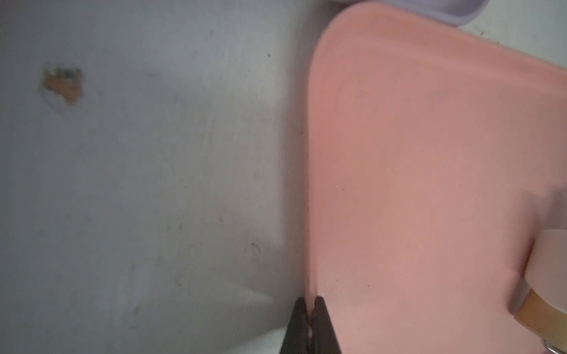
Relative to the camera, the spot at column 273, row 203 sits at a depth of 8.9 cm.
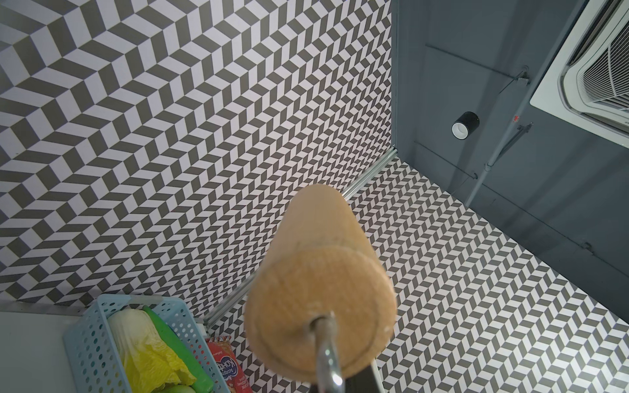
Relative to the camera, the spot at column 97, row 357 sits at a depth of 38.0 cm.
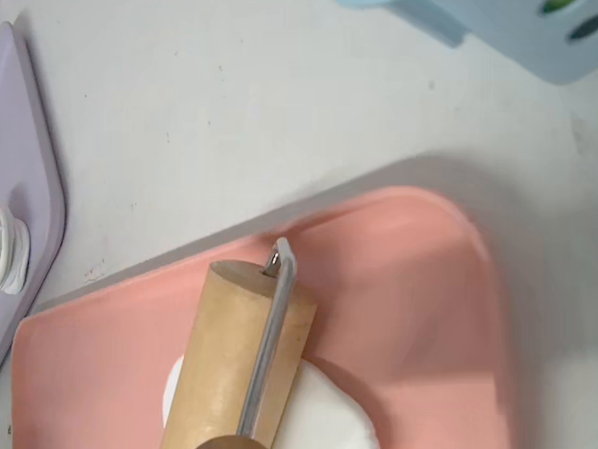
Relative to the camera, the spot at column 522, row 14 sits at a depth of 12.1 cm.
